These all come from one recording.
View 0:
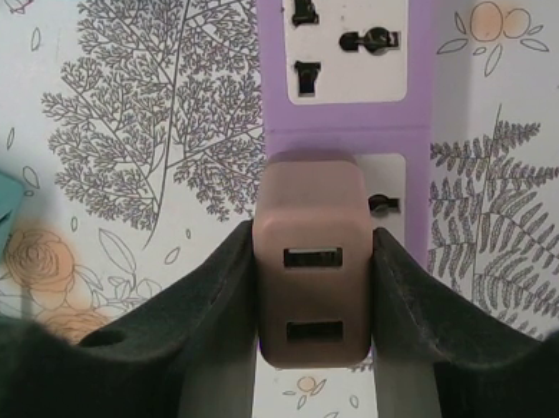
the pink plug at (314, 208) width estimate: 2.5 centimeters.
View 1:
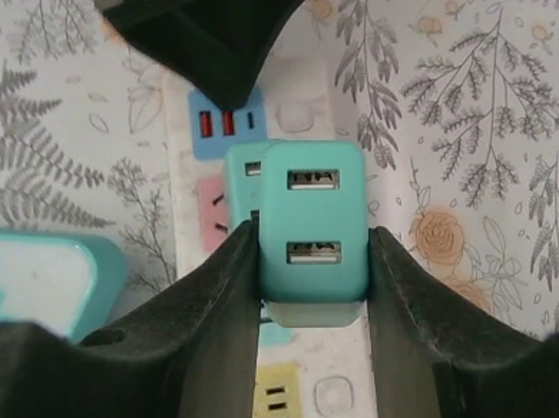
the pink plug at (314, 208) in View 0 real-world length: 5.1 centimeters.
